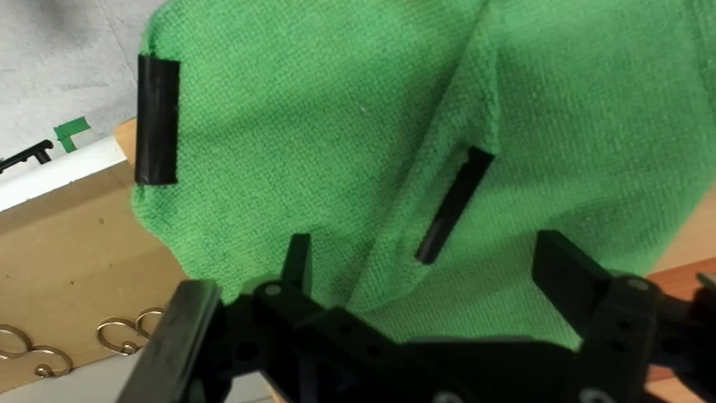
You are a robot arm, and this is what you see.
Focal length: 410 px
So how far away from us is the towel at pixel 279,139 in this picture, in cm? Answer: 16.8 centimeters.
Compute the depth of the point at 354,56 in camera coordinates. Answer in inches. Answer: 6.0 inches.
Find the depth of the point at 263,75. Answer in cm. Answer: 15.9 centimeters.
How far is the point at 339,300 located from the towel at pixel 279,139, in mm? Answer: 82 millimeters.
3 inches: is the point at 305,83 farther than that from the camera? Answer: Yes.
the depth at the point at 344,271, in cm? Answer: 18.9 centimeters.
